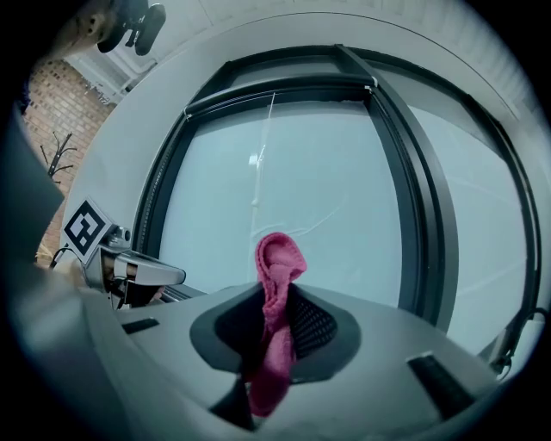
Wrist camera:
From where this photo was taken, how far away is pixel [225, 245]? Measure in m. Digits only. 0.343
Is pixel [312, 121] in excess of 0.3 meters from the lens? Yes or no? yes
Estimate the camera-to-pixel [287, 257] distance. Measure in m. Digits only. 0.106
